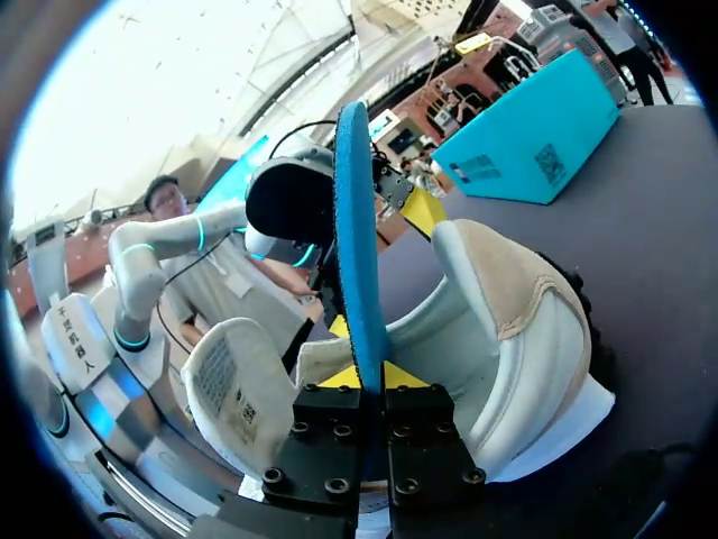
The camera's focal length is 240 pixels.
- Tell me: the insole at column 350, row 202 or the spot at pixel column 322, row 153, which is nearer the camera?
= insole at column 350, row 202
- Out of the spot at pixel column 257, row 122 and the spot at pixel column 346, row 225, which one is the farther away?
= spot at pixel column 257, row 122
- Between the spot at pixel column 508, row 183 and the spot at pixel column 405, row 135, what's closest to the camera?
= spot at pixel column 508, row 183
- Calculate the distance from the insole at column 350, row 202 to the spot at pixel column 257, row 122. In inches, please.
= 266.3
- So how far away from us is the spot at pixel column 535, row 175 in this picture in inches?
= 8.8
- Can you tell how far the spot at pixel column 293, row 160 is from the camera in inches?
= 6.8
